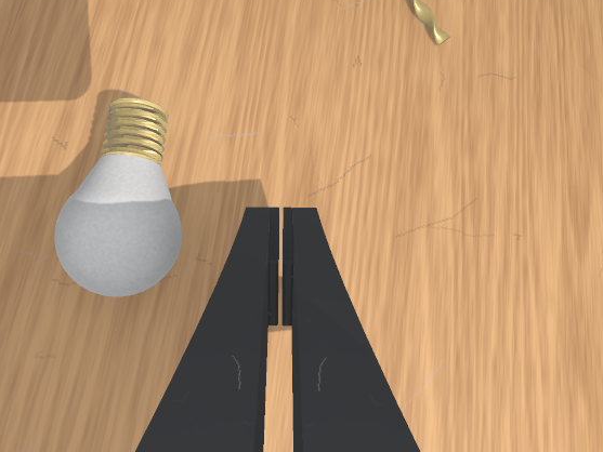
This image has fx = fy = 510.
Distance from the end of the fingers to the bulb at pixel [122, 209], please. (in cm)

3.5 cm

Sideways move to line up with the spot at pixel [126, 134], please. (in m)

0.034 m left

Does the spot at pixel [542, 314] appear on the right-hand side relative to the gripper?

Yes

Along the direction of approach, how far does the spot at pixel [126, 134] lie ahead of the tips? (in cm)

0.7 cm

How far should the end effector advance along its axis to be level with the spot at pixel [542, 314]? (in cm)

1.8 cm

